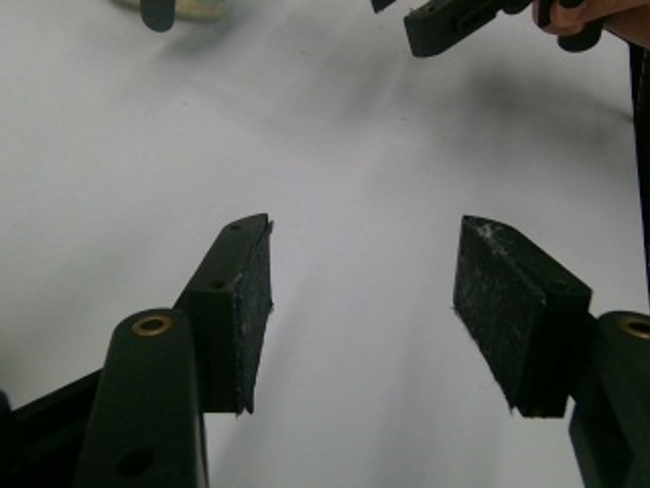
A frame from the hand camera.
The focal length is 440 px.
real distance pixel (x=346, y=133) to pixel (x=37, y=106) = 15 cm
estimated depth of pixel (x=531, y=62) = 34 cm
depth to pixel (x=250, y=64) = 25 cm
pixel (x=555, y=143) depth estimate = 30 cm
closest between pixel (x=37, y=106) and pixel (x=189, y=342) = pixel (x=189, y=342)
